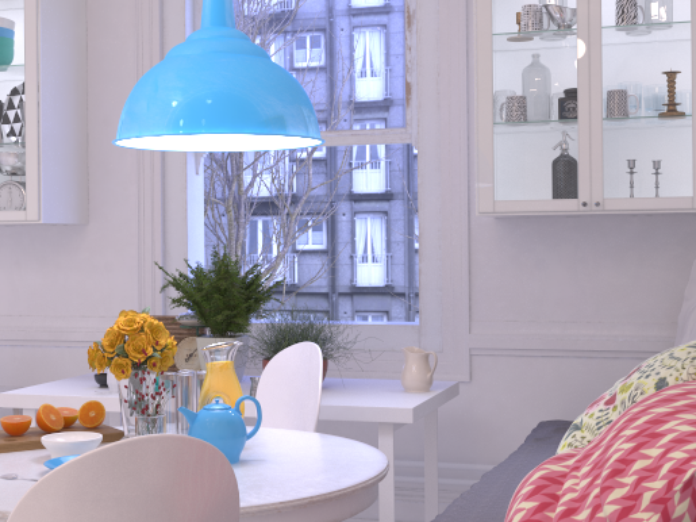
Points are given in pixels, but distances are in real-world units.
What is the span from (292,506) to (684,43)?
248cm

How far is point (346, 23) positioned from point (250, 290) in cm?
128

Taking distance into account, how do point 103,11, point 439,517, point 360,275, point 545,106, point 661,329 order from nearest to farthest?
1. point 439,517
2. point 545,106
3. point 661,329
4. point 103,11
5. point 360,275

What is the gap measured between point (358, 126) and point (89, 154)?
3.95 feet

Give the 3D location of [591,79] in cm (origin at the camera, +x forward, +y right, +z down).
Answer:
(423, 85, -64)

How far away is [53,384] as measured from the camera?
4.49 m

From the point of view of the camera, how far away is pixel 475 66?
4.36 meters

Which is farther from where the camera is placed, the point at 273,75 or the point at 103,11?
the point at 103,11

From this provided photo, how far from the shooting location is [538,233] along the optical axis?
4.69 metres

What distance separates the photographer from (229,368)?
118 inches

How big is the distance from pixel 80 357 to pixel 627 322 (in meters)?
2.36

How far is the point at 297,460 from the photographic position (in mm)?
2844

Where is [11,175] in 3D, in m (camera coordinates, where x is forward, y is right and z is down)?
(4.91, -1.39, -0.36)

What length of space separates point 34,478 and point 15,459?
0.84ft

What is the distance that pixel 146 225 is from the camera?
5.17 metres

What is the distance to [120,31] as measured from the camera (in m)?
5.19

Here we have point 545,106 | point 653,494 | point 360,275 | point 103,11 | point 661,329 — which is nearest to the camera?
point 653,494

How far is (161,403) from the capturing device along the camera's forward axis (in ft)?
9.99

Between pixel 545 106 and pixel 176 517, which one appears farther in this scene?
pixel 545 106

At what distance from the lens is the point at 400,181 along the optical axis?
8286 millimetres

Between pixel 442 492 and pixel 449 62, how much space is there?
1715mm

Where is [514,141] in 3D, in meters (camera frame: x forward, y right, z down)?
(4.32, 0.60, -0.43)

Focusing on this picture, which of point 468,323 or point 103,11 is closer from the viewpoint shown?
point 468,323
